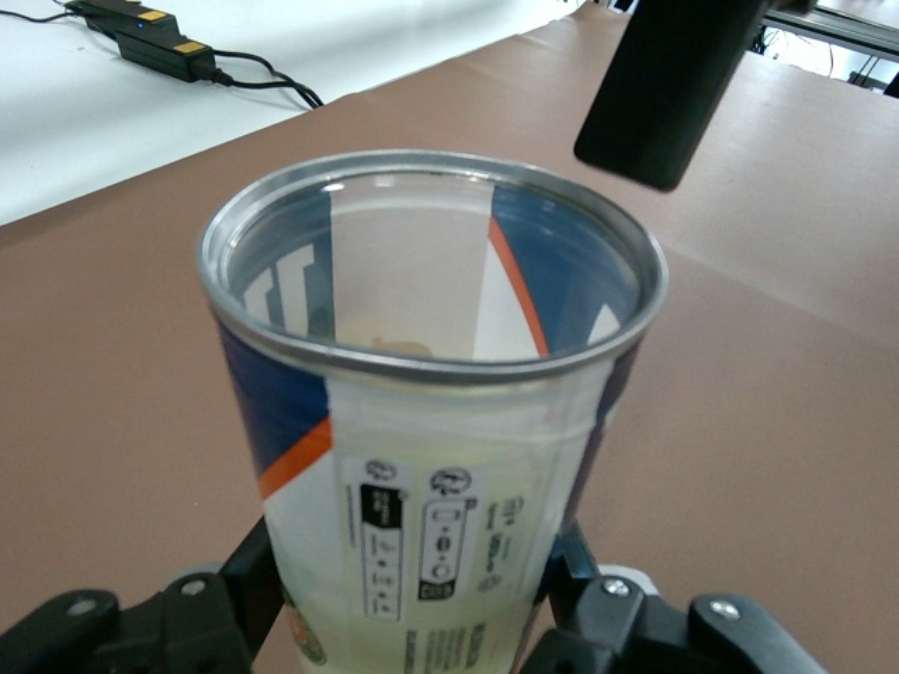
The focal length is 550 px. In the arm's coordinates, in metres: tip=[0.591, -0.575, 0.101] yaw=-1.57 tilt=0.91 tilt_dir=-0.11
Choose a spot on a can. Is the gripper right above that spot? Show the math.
Can: pixel (422, 421)
Where the gripper would land: (400, 657)
Offset right in the picture ≈ -0.007 m (measured parallel to the ground, though from here the point appears right of the landing spot)
Offset up in the picture ≈ -0.025 m (measured parallel to the ground, though from here the point appears above the landing spot)
Picture right, in the arm's axes = (cos(yaw), sin(yaw)) = (cos(-1.57), sin(-1.57)) = (0.001, -1.000)
Picture up, in the arm's axes = (-sin(yaw), cos(yaw)) = (1.000, 0.001)
Move = offset right * picture right + offset up * picture up = -0.007 * (0.001, -1.000) + (-0.025) * (1.000, 0.001) = (-0.025, 0.007) m
New position = tip + move = (0.591, -0.575) + (-0.025, 0.007) = (0.566, -0.568) m
Length of the move = sqrt((-0.025)^2 + 0.007^2) = 0.026 m
Lined up (within 0.02 m)? 0.026 >= 0.02, so no
